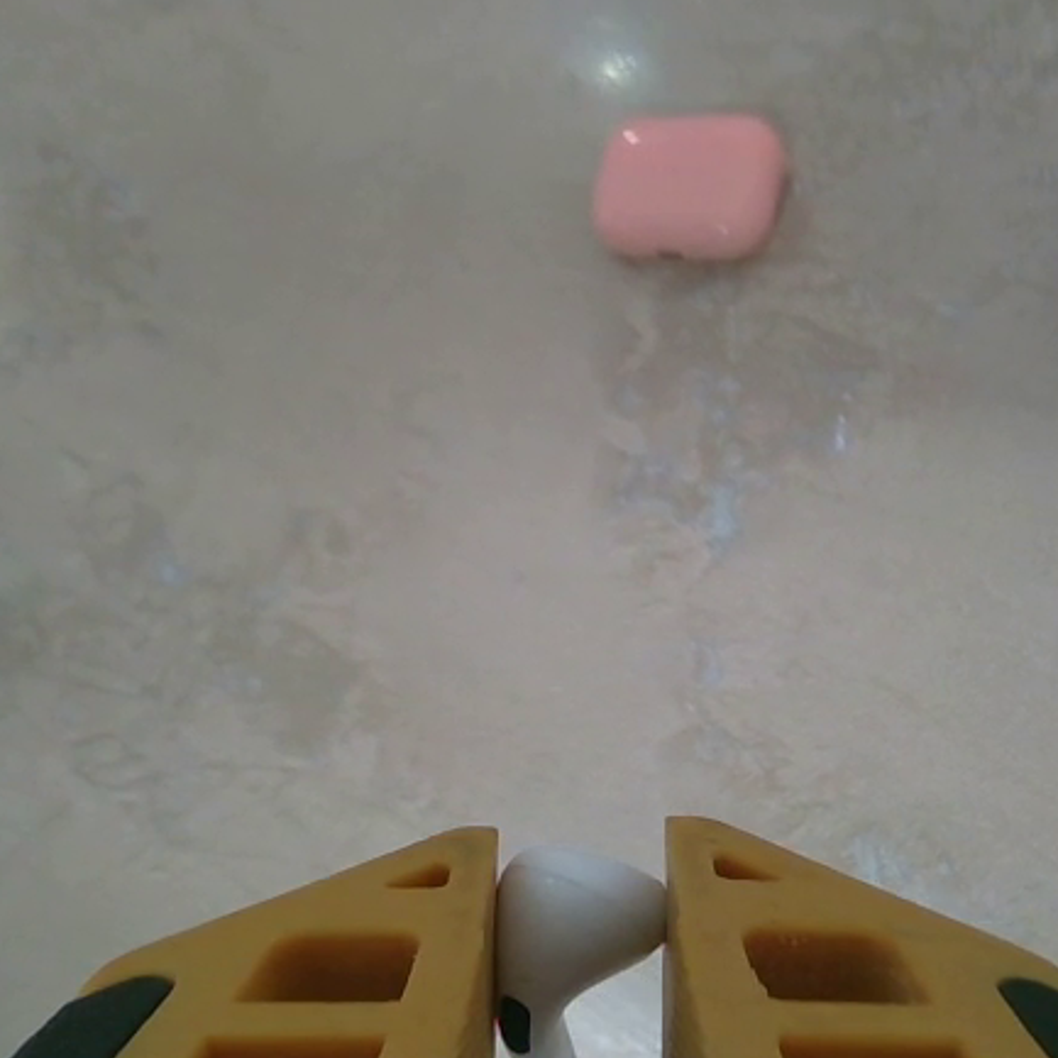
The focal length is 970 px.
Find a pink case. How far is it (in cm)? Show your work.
Pixel: (690, 186)
Opposite edges: (597, 188), (783, 188)
Size in the image = 783 - 597 = 186 px
True size ~ 5.8 cm
Depth = focal length * true size / size in the image = 970 * 5.8 / 186 = 30.2 cm
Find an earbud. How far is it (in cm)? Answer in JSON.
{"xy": [580, 917], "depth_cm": 8.8}
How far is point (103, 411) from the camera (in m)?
0.409
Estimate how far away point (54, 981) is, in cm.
36.4
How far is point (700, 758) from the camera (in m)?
0.283
